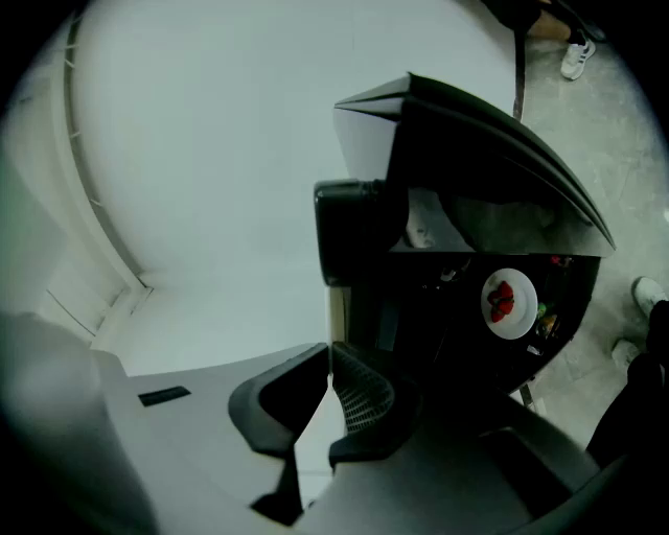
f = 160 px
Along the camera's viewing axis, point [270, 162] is 21.2 in out.
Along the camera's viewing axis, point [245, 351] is 26.9 in out.
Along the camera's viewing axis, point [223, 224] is 27.2 in out.
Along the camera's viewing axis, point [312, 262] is 34.7 in out.
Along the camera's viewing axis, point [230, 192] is 23.6 in out.
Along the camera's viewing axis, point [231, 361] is 25.1 in out.
